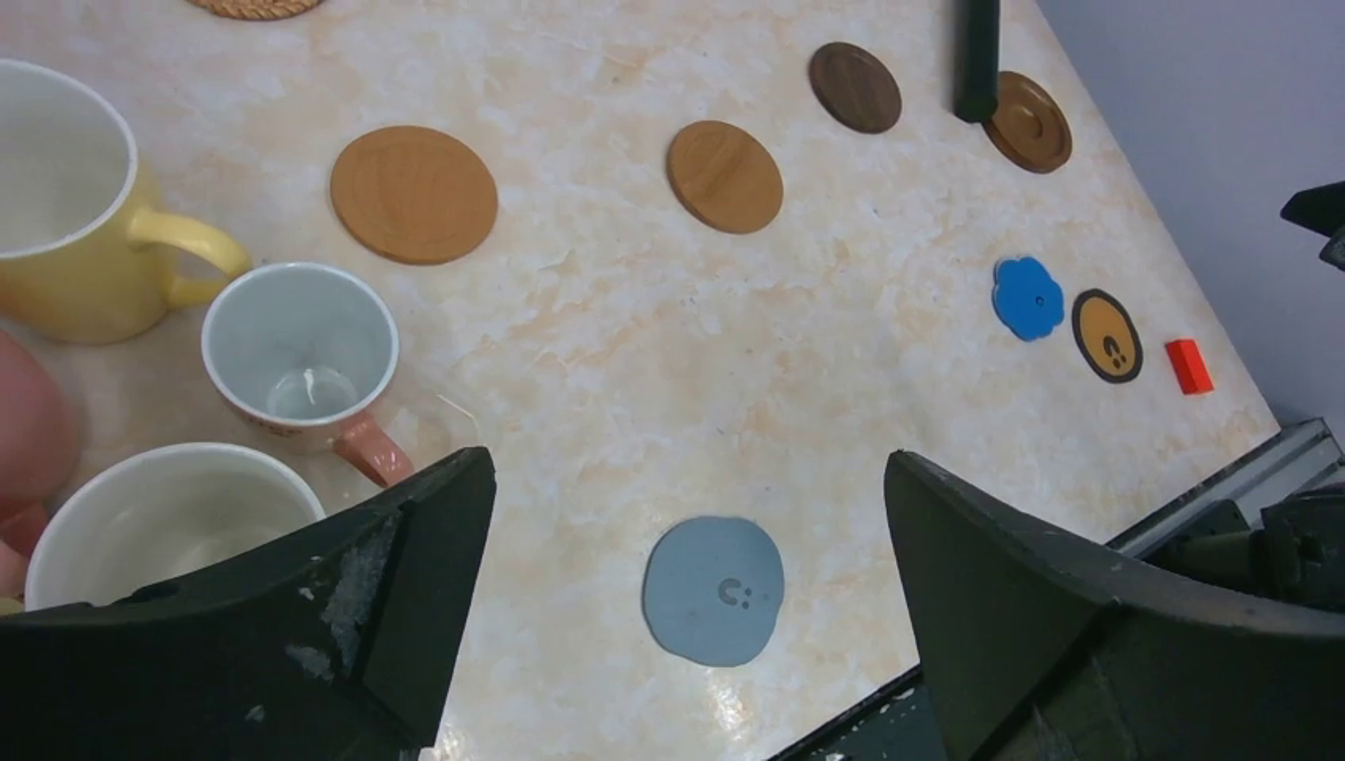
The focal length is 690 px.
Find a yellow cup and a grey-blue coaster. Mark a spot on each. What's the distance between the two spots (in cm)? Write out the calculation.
Yellow cup: at (91, 281), depth ≈ 25.6 cm
Grey-blue coaster: at (716, 569), depth ≈ 39.1 cm
Difference in the image plane ≈ 28.3 cm
Depth difference = 39.1 − 25.6 = 13.5 cm
Total distance = √(difference in the image plane² + depth difference²) = √(28.3² + 13.5²) = 31.4 cm
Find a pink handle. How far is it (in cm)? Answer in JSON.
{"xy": [367, 447], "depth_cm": 27.9}
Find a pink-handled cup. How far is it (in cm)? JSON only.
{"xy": [300, 328], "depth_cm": 30.8}
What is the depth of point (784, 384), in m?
0.453
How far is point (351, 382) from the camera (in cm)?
34.3
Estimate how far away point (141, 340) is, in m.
0.320
